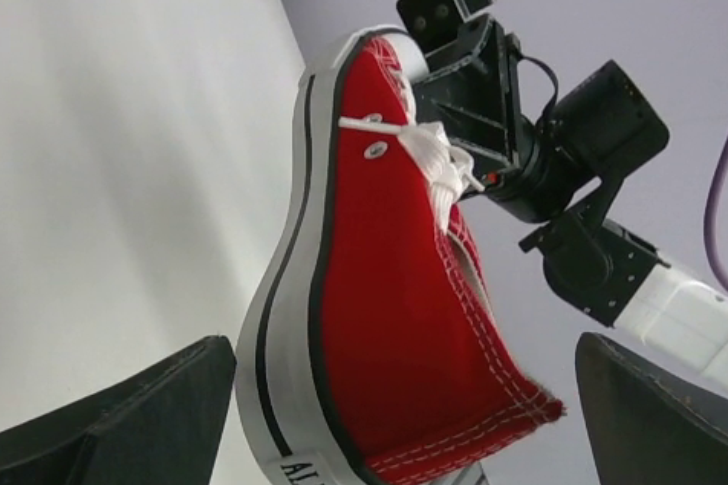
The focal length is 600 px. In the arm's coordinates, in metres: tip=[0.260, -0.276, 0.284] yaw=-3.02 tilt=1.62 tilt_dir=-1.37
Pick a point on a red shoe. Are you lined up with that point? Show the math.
Red shoe: at (381, 383)
Going straight down, the gripper lands at: (401, 350)
Error right in the picture ≈ -0.003 m
Error up in the picture ≈ -0.011 m
Picture right, in the arm's axes = (cos(yaw), sin(yaw)) = (cos(-3.02), sin(-3.02)) = (-0.993, -0.121)
Picture up, in the arm's axes = (-sin(yaw), cos(yaw)) = (0.121, -0.993)
Move = error right × picture right + error up × picture up = -0.003 × (-0.993, -0.121) + (-0.011) × (0.121, -0.993) = (0.002, 0.011) m
Target = tip + move = (0.260, -0.276) + (0.002, 0.011) = (0.262, -0.265) m
Distance to move = √(0.002² + 0.011²) = 0.011 m
Lined up (within 0.02 m)? 0.011 < 0.02, so yes
